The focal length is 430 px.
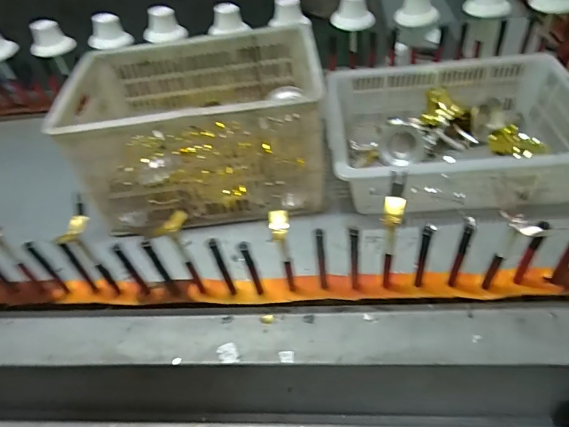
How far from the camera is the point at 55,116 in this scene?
0.736m

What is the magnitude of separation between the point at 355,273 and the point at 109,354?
0.429m

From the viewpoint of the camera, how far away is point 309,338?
0.691 meters

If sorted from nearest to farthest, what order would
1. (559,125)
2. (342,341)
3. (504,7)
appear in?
(342,341)
(559,125)
(504,7)

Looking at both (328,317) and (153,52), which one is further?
(153,52)

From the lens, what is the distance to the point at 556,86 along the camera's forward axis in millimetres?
900

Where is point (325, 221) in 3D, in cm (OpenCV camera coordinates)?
(8.5, 1.6, 89.3)

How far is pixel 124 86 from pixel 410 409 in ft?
2.872

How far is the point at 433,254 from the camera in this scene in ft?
2.751

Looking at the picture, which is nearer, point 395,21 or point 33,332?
point 33,332

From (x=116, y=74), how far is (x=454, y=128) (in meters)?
0.766

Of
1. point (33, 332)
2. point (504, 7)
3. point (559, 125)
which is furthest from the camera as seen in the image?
point (504, 7)

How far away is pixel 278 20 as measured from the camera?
1.073 m

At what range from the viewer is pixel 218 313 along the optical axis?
2.465 ft

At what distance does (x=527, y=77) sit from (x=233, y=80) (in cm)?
68.2

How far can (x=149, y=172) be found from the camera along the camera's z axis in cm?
81.0

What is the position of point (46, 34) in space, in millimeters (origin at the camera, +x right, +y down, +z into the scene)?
(-604, -454, 1084)

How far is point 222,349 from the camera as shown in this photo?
2.259 ft

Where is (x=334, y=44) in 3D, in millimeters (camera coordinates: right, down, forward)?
(130, -436, 1106)

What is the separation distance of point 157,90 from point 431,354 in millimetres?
798

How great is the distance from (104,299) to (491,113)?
2.989 feet

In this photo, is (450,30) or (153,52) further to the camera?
(450,30)

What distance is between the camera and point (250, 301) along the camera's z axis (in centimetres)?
73.8
